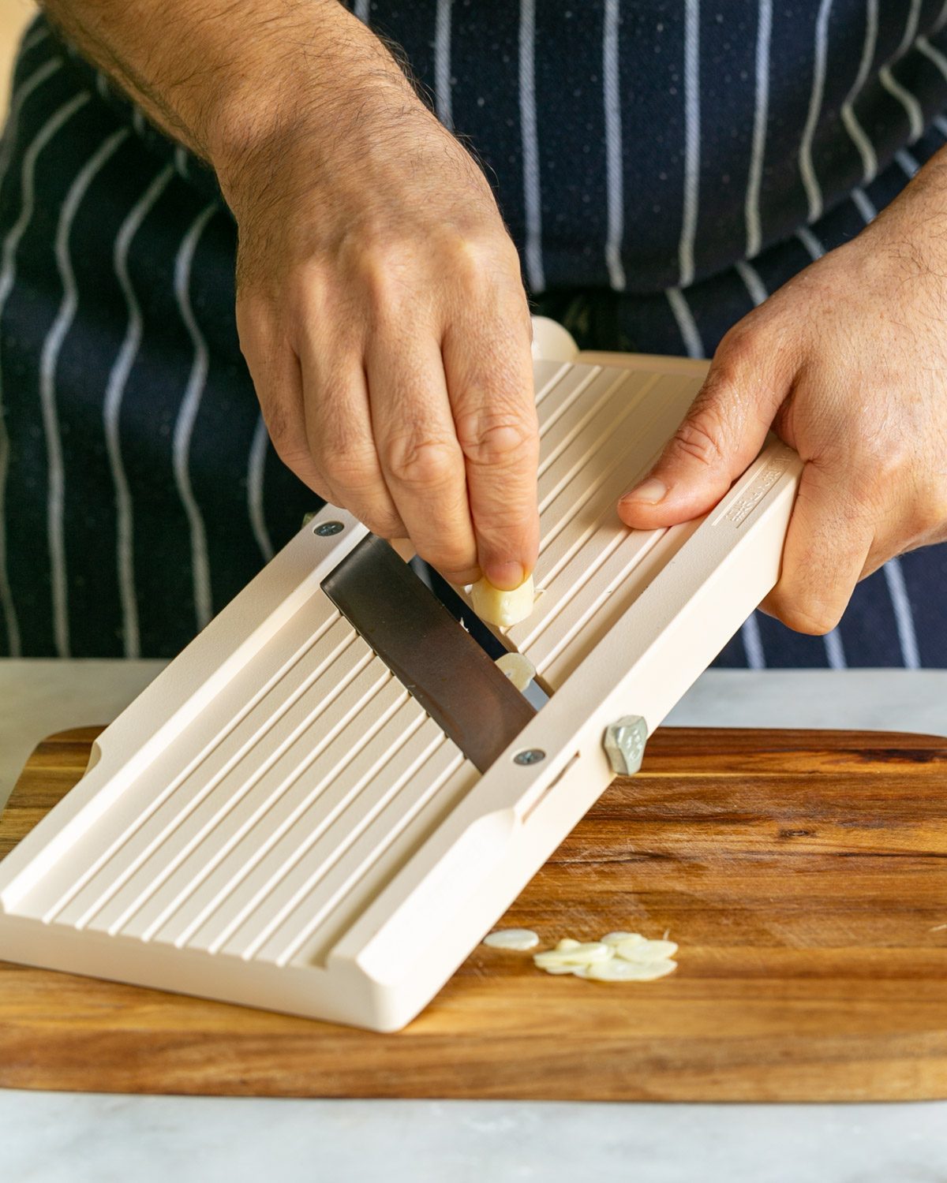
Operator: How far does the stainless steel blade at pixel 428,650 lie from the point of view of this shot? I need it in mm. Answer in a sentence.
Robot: The stainless steel blade at pixel 428,650 sits about 626 millimetres away.
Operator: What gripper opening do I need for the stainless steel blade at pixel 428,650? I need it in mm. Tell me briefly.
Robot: 23 millimetres or so.
